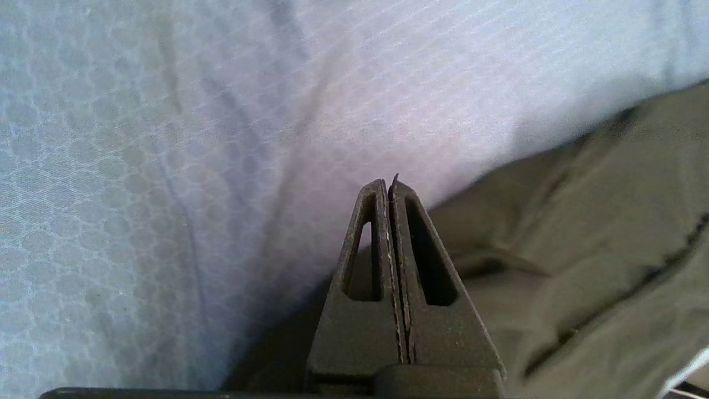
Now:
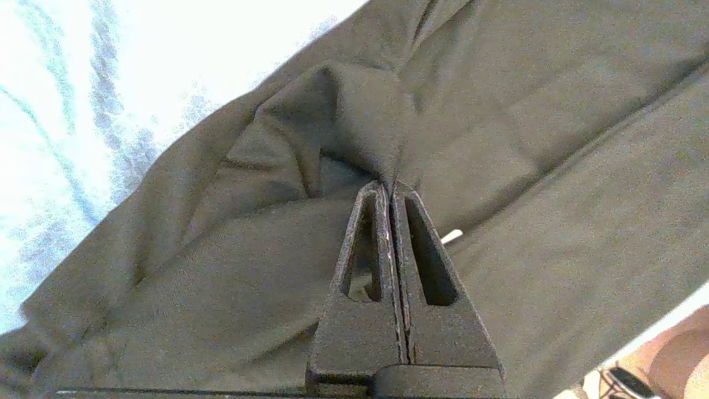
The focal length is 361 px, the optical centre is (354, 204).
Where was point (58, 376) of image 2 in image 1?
out of view
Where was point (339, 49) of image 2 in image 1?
[475, 202]
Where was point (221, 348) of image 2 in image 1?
out of view
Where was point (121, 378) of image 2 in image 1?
out of view
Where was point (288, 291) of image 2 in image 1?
out of view
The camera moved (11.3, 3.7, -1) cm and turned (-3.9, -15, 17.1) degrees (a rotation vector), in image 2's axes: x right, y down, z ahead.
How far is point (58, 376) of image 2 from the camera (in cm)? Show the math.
Same point in image 1: out of view, so can't triangulate
Depth by eye ≈ 14.8 cm
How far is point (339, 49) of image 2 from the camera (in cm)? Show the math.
Same point in image 1: (475, 202)
Lens distortion: small
With the camera's turn undone = (475, 202) rotated by (3.9, 15, -17.1) degrees = (582, 120)
Parallax in x = 582 - 339 = 243 px
Pixels from centre = 582 - 354 = 228 px
Depth = (focal length * move right - pixels from centre * move ahead) / parallax = (361 * 11.3 - 228 * (-1)) / 243 = (4079.3 - (-228)) / 243 = 4307.3 / 243 = 17.7 cm
